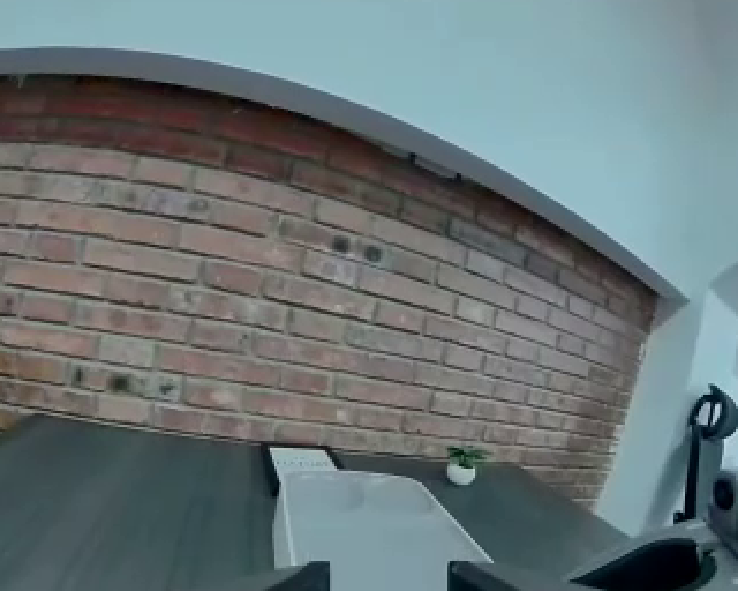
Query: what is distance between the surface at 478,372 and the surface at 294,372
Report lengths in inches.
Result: 17.4 inches
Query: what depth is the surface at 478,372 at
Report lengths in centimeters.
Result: 81.6 centimeters
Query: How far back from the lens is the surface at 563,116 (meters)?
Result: 0.745 meters
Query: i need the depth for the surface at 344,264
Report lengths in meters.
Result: 0.728 meters
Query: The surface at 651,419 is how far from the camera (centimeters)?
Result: 92.4 centimeters
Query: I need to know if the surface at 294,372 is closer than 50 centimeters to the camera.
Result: no
